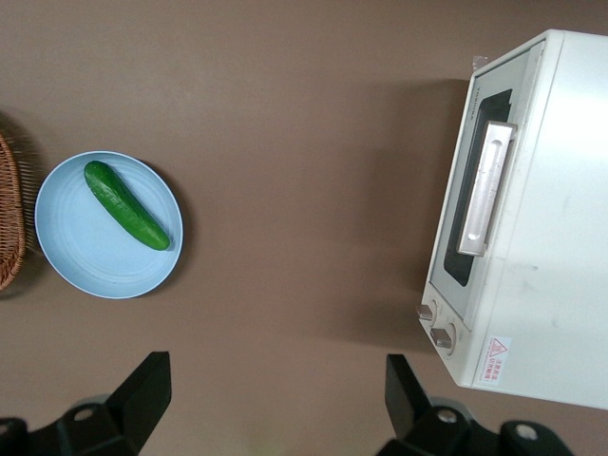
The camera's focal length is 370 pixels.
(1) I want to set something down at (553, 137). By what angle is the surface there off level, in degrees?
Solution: about 3 degrees
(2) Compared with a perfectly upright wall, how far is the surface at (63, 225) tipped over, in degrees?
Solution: about 76 degrees
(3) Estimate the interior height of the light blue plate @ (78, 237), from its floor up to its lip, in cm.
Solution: about 1.7 cm
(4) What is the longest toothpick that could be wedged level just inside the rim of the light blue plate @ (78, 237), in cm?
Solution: about 21.5 cm
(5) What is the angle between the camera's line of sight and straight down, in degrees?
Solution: about 11 degrees
